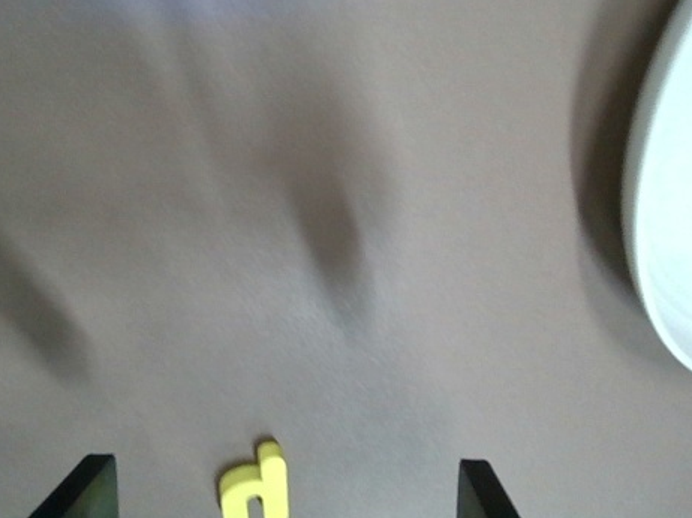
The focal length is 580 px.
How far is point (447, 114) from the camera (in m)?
0.166
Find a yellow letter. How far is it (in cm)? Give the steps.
Position in the image: (262, 478)
Opposite edges: (221, 490), (286, 485)
Size in pixels = sqrt((286 - 221)**2 + (490 - 485)**2) = 65 px
Real size ~ 2.3 cm
Distance = focal length * real size / size in pixels = 580 * 2.3 / 65 = 20.5 cm
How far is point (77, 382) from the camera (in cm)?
17.5
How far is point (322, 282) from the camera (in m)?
0.180
